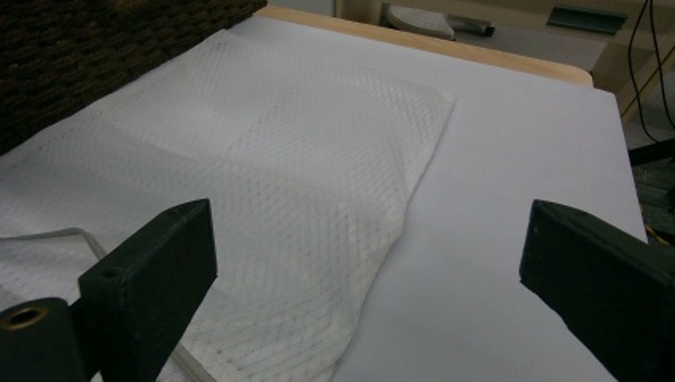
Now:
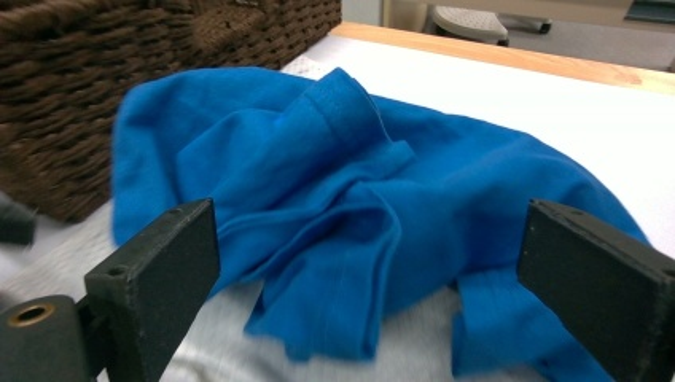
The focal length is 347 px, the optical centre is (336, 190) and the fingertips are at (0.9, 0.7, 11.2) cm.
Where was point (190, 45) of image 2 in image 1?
[105, 7]
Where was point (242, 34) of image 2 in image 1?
[161, 4]
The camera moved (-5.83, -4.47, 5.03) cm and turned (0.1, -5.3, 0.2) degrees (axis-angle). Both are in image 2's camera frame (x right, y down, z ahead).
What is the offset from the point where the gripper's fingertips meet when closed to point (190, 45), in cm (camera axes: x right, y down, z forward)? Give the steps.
Match in image 1: (105, 7)
Lens distortion: small
Corrected for the turn = (105, 7) rotated by (-0.1, 5.3, -0.2) degrees = (148, 18)
Parallax in x = 148 − 190 = -42 px
Pixels from centre = 148 − 336 = -188 px
Depth = (focal length × move right − pixels from centre × move ahead) / parallax = (347 × (-5.83) − (-188) × 5.03) / (-42) = (-2023.01 − (-945.64)) / (-42) = -1077.37 / (-42) = 25.7 cm
Right of the camera ≈ -11.0 cm
Down from the camera ≈ -10.9 cm
Offset = (right, down, depth) − fingertips = (-11.0, -10.9, 25.7) − (0.9, 0.7, 11.2) = (-11.9, -11.6, 14.5) cm
Would closing now pinch that exact spot? no
